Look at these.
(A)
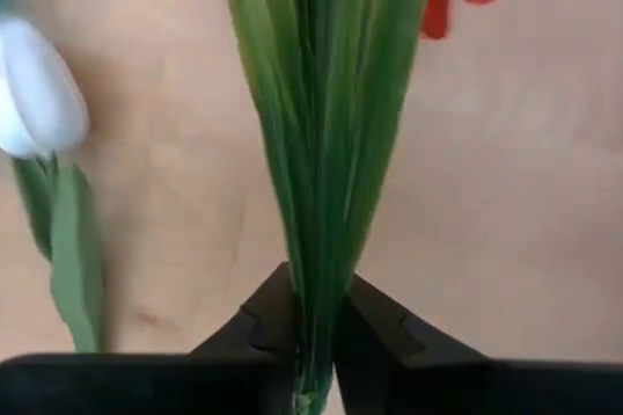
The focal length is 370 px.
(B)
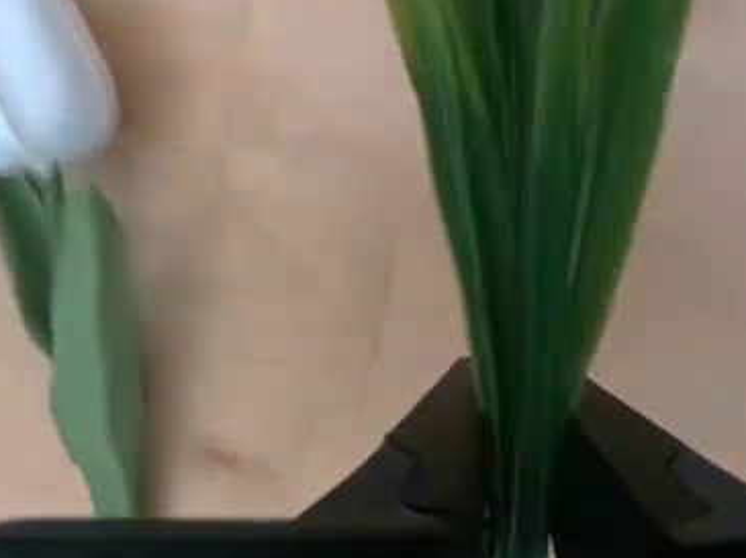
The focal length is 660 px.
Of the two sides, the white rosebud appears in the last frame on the left.
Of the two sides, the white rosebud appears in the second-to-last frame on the left.
